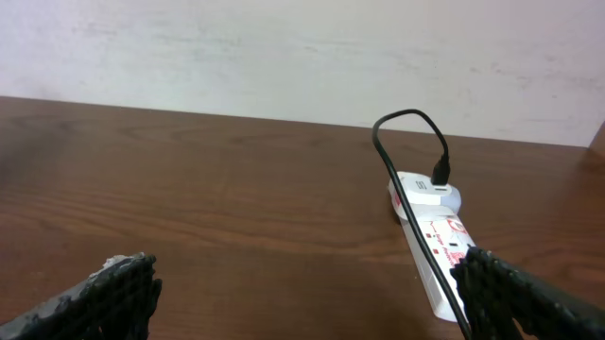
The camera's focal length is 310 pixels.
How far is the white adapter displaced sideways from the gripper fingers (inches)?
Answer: 6.2 inches right
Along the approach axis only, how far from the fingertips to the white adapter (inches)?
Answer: roughly 9.4 inches
